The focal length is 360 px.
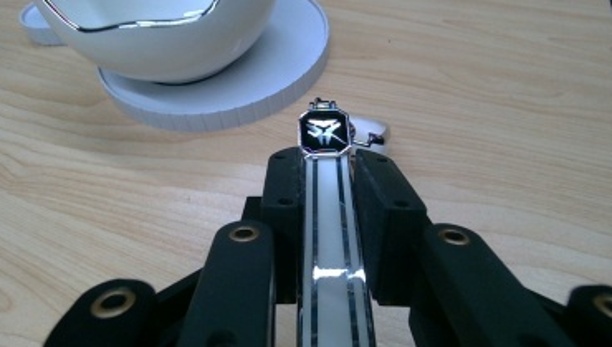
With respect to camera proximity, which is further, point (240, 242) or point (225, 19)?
point (225, 19)

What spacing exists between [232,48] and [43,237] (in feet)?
0.462

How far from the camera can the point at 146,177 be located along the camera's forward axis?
0.202 meters

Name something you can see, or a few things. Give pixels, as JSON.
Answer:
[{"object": "white bowl", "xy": [148, 19]}]

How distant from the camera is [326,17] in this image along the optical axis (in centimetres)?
29.0

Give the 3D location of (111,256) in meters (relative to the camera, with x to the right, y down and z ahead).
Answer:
(-0.096, 0.041, 0.176)

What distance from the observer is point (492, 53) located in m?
0.255

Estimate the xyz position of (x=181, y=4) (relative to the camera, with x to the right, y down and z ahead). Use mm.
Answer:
(-86, -116, 241)

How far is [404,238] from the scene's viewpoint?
7.6 cm

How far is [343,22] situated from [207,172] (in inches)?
6.65

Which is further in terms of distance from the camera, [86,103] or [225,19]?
[86,103]

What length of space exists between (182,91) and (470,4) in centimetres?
24.1

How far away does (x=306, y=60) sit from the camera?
23.6cm

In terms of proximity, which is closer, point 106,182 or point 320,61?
point 106,182

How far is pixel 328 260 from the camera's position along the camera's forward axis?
0.083 meters

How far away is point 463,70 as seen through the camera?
246 mm

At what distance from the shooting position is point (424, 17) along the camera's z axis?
0.933ft

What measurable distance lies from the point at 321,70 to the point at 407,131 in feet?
0.244
